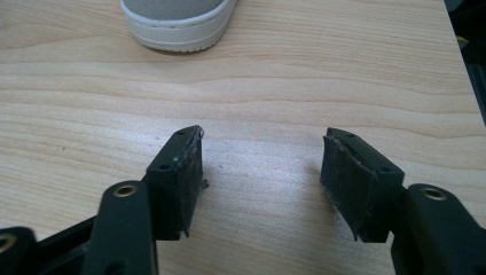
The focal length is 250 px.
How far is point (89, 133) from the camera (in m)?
0.118
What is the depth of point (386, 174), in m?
0.063
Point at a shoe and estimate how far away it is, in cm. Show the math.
Position in the image: (174, 25)
Opposite edges: (130, 25), (226, 25)
Size in pixels = 226 − 130 = 96 px
Physical size ≈ 5.1 cm
Distance = focal length × physical size / size in pixels = 250 × 5.1 / 96 = 13.3 cm
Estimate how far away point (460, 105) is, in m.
0.129
